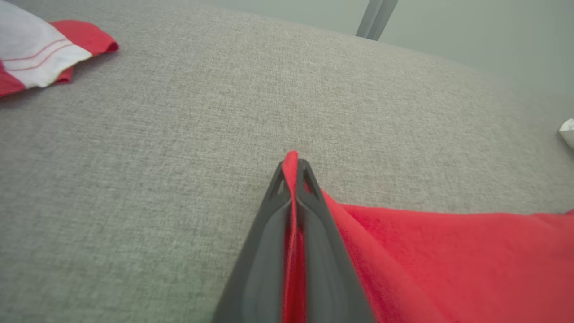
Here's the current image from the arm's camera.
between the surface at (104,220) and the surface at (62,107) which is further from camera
The surface at (62,107)
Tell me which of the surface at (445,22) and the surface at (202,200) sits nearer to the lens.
The surface at (202,200)
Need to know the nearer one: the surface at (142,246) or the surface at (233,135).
The surface at (142,246)
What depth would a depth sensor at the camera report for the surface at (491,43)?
About 570 millimeters
